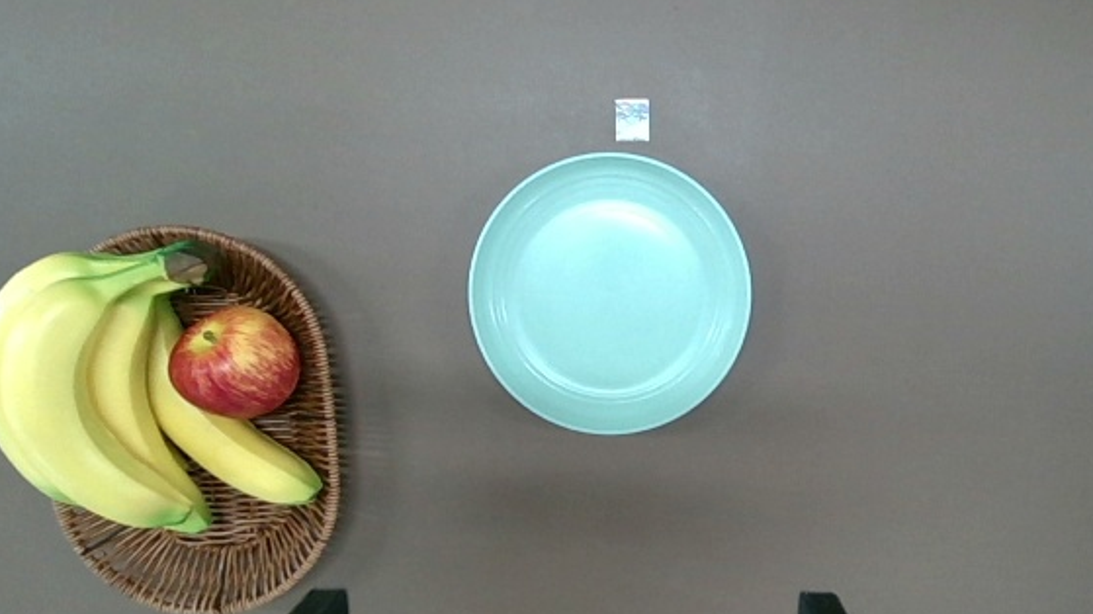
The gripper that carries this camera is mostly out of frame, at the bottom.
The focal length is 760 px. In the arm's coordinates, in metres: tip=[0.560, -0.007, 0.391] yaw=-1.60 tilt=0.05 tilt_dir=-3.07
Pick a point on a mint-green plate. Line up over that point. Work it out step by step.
Mint-green plate: pixel (611, 284)
Where the gripper would land: (607, 333)
Gap right in the image ≈ 0.004 m
Gap up in the image ≈ 0.035 m
Image right, in the arm's axes = (cos(yaw), sin(yaw)) = (cos(-1.60), sin(-1.60)) = (-0.029, -1.000)
Image up, in the arm's axes = (-sin(yaw), cos(yaw)) = (1.000, -0.029)
Move = gap right × image right + gap up × image up = 0.004 × (-0.029, -1.000) + 0.035 × (1.000, -0.029) = (0.035, -0.005) m
New position = tip + move = (0.560, -0.007) + (0.035, -0.005) = (0.595, -0.012) m
Length of the move = √(0.035² + (-0.005)²) = 0.035 m
Lined up before moving (within 0.02 m)? 0.035 ≥ 0.02, so no
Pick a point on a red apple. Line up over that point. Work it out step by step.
Red apple: pixel (233, 360)
Where the gripper would land: (607, 333)
Gap right in the image ≈ -0.239 m
Gap up in the image ≈ -0.003 m
Image right, in the arm's axes = (cos(yaw), sin(yaw)) = (cos(-1.60), sin(-1.60)) = (-0.029, -1.000)
Image up, in the arm's axes = (-sin(yaw), cos(yaw)) = (1.000, -0.029)
Move = gap right × image right + gap up × image up = -0.239 × (-0.029, -1.000) + (-0.003) × (1.000, -0.029) = (0.004, 0.239) m
New position = tip + move = (0.560, -0.007) + (0.004, 0.239) = (0.564, 0.232) m
Length of the move = √(0.004² + 0.239²) = 0.239 m
Lined up before moving (within 0.02 m)? 0.239 ≥ 0.02, so no
